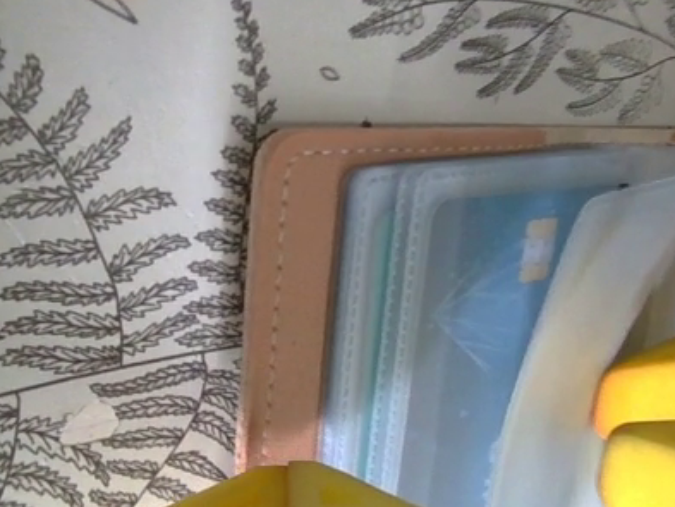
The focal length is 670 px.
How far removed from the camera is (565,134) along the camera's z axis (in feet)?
0.428

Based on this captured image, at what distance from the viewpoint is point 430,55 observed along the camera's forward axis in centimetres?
10.5

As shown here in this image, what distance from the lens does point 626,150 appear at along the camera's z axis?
0.141 metres

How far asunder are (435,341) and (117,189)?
6.1cm

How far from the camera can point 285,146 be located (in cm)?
8.9

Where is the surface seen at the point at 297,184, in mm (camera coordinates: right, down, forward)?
(-5, -9, 91)

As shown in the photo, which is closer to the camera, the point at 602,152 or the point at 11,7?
the point at 11,7

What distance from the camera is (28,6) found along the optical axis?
67mm

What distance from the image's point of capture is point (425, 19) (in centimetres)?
10.2

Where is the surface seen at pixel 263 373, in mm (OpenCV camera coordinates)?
(-11, 17, 96)

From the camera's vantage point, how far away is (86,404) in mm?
83

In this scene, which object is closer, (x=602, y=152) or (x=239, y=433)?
(x=239, y=433)

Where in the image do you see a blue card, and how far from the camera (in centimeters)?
(495, 339), 12.6 centimeters

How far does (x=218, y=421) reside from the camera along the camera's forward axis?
98 mm

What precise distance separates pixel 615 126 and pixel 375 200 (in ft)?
0.226

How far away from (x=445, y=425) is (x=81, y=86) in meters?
0.086

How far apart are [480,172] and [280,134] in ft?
0.128

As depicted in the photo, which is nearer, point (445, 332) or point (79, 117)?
point (79, 117)
